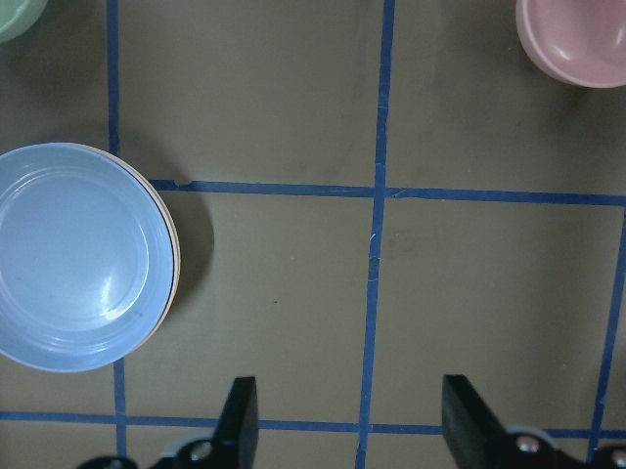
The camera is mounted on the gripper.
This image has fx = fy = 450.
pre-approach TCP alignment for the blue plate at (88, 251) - 22 cm to the left and 1 cm up
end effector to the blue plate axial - 27 cm
